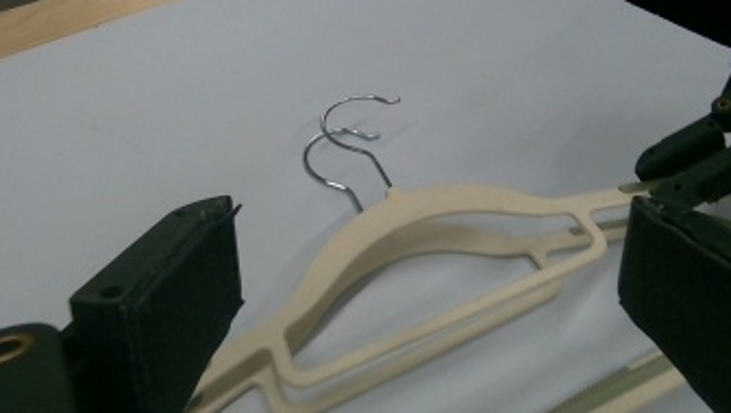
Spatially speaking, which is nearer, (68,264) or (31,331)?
(31,331)

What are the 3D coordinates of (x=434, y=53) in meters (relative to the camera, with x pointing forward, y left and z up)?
(0.362, -0.054, 0.119)

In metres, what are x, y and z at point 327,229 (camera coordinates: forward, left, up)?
(0.255, 0.020, -0.012)

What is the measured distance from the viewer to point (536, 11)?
0.412 m

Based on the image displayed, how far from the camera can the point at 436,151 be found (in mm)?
297

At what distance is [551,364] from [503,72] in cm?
22.2

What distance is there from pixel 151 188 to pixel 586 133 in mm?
278

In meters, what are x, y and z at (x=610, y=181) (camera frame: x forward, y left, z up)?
(0.292, -0.155, 0.016)

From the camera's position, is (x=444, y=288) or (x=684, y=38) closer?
(x=444, y=288)

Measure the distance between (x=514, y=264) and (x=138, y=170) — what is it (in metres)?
0.215

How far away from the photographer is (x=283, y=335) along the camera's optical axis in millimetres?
215

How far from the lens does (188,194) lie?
26.2 centimetres

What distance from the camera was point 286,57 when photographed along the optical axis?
34.3cm

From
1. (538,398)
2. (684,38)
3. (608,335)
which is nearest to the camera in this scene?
(538,398)

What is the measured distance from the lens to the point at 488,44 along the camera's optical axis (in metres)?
0.374

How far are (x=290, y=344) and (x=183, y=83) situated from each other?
0.198 m

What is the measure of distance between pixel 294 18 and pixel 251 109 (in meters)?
0.113

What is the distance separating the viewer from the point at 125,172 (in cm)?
26.8

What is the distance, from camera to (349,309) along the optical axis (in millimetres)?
227

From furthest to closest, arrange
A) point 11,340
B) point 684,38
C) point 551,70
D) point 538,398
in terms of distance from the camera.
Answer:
point 684,38 > point 551,70 > point 538,398 > point 11,340

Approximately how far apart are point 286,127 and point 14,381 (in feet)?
0.831

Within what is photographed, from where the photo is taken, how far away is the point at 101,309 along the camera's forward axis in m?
0.063

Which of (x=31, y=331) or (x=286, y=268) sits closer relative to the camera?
(x=31, y=331)
